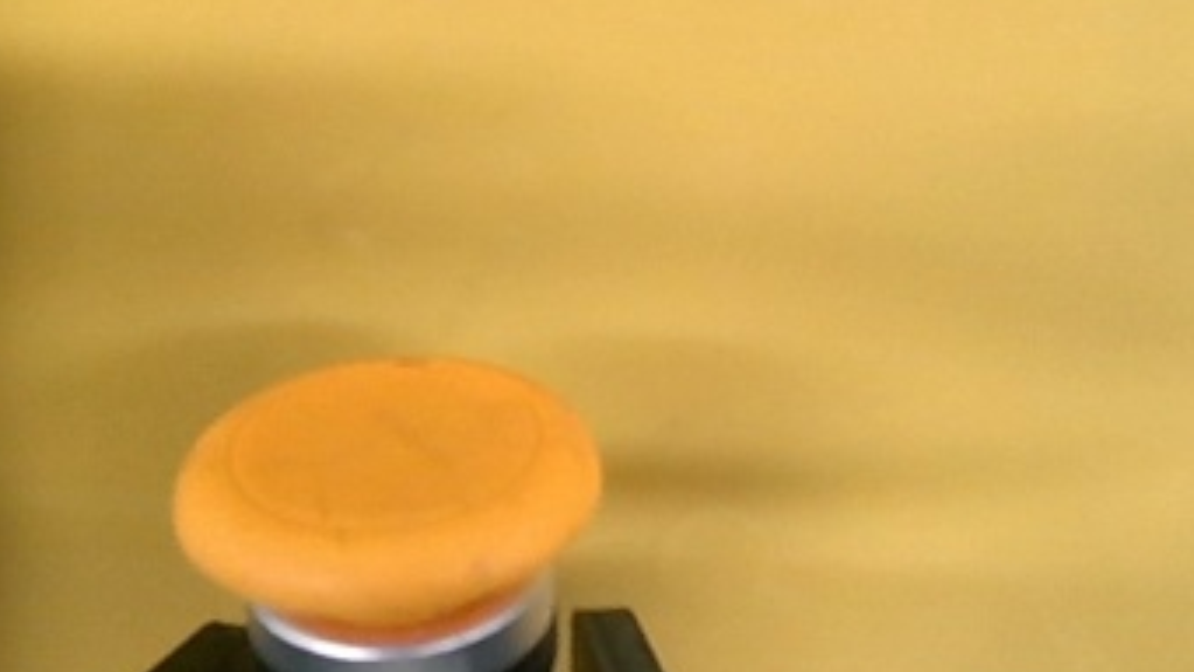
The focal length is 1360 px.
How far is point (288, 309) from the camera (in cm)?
17.7
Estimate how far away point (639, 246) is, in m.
0.175
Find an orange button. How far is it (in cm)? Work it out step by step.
Location: (390, 502)
Edges: (173, 502), (597, 502)
Apparent size = 597 - 173 = 424 px
Physical size ~ 4.1 cm
Depth = focal length * physical size / apparent size = 1360 * 4.1 / 424 = 13.2 cm
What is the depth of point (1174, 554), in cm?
18.9
